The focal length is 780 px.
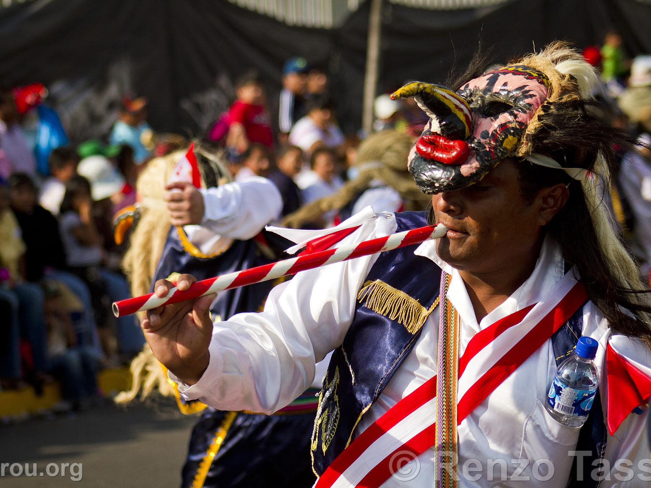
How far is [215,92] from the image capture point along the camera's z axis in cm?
1033

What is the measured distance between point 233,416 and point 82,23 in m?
6.65

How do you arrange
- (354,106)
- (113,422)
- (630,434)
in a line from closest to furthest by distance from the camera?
1. (630,434)
2. (113,422)
3. (354,106)

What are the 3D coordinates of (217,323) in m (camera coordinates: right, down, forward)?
(-0.29, 0.22, 2.10)

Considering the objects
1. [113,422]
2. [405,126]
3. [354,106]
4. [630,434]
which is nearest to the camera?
[630,434]

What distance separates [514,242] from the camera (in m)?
2.09

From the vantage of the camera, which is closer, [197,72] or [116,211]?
[116,211]

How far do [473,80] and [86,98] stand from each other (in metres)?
7.41

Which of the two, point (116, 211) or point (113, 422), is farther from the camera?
point (116, 211)

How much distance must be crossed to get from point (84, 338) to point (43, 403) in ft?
2.13

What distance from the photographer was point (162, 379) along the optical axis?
11.8ft

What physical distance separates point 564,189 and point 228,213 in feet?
4.97

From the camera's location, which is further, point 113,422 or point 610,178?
point 113,422

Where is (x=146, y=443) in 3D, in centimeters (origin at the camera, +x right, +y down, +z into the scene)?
(-126, 141, 549)

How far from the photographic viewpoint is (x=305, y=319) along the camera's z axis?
2.10m

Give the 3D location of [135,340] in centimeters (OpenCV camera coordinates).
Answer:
(-177, 90, 723)

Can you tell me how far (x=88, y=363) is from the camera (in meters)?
6.50

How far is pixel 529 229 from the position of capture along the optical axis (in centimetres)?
211

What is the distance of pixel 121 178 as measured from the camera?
785 cm

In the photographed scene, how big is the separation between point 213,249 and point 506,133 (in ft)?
5.62

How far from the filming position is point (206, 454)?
3.22 meters

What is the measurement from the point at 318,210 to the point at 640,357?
330 cm

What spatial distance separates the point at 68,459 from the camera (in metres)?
5.07
